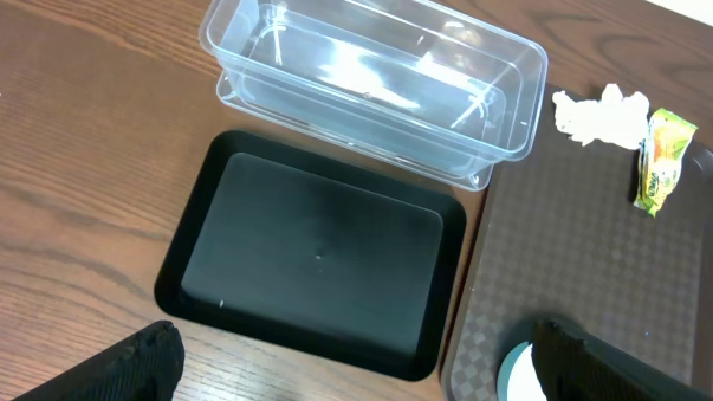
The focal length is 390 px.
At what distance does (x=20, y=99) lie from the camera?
0.40m

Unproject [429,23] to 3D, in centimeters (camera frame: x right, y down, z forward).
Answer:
(7.6, -18.4, 39.8)

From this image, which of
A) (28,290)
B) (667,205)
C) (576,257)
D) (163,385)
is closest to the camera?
(163,385)

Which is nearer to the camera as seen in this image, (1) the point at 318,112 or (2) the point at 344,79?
(1) the point at 318,112

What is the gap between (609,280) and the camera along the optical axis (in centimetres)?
44.1

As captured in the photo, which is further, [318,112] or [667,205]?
[667,205]

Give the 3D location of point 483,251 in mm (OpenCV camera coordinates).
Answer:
(141, 57, 428)

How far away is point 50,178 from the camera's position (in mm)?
383

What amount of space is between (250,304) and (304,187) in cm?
13.2

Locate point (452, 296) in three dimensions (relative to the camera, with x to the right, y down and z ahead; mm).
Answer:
(102, 102, 409)

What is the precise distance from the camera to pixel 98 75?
417mm

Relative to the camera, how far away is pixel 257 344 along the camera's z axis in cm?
37.2

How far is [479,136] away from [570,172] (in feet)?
0.40

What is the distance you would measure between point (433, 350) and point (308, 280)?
0.14 meters

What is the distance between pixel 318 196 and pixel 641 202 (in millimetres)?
389

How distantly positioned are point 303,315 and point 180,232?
145 millimetres

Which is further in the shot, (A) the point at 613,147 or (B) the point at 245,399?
(A) the point at 613,147

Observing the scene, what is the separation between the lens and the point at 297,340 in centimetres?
37.7

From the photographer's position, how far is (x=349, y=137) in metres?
0.43

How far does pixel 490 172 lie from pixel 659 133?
22.3cm

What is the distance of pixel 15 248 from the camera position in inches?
14.30

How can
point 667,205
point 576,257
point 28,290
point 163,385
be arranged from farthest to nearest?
1. point 667,205
2. point 576,257
3. point 28,290
4. point 163,385

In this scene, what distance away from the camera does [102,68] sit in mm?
419
